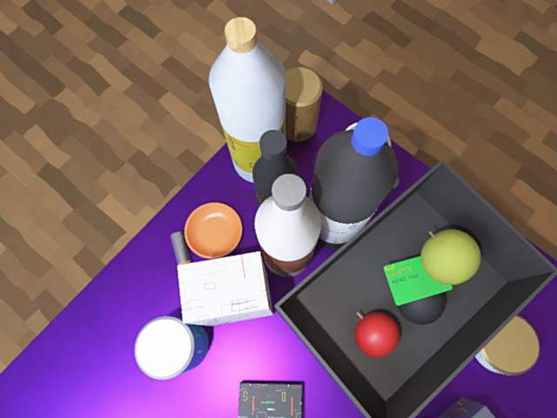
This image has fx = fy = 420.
**Question:** Can you measure the bottle at (247,93) to the can at (170,347)? In mm, please.
**Answer:** 318

**Question:** What's the 3D distance point (493,203) to the bowl at (213,230)? In mm, please.
**Answer:** 1043

**Question:** How far into the scene is the bottle at (247,93), counting from the camera? In mm, please.
**Answer:** 454

**Question:** From the camera's point of view, is the can at (170,347) or the bowl at (213,230) farther away?
**Answer:** bowl

**Question:** What distance separates point (336,144) from the camera? In mm, please.
**Answer:** 423

**Question:** What's the as-the-crow-flies distance from point (336,144) to point (178,150)? In mm, please.
**Answer:** 1074

**Question:** Identify whichever of point (493,203) and point (425,283) lies farther from the camera.
**Answer:** point (493,203)

